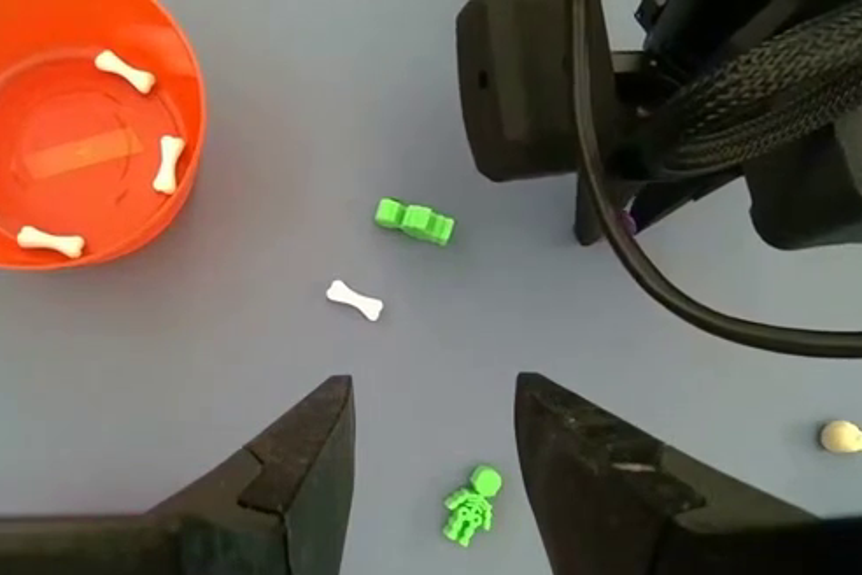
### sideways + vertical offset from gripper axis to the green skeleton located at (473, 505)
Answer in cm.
Right: 3.0 centimetres; down: 10.8 centimetres.

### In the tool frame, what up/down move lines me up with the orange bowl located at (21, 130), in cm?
Up: 4.3 centimetres.

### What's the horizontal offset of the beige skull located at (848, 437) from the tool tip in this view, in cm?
Right: 21.8 centimetres.

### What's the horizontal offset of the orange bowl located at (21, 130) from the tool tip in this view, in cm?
Left: 16.3 centimetres.

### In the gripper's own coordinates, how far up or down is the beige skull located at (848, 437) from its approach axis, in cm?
Down: 9.8 centimetres.

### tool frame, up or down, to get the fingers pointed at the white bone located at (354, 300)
Down.

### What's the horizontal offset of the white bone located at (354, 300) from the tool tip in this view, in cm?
Left: 2.2 centimetres.

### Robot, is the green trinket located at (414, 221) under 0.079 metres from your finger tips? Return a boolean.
False

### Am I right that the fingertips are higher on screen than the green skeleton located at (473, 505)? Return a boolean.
True.

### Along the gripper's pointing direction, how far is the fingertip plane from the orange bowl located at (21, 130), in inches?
6.1 inches.

